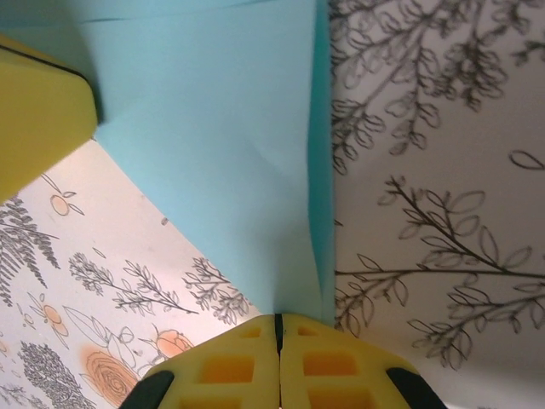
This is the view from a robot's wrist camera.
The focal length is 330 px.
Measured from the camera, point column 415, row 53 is 57 mm away.
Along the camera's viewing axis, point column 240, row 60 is 68 mm out.
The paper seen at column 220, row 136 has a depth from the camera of 77 mm.
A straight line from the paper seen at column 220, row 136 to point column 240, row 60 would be 17 mm long.
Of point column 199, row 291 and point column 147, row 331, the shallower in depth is point column 199, row 291.
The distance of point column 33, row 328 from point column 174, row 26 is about 172 mm.
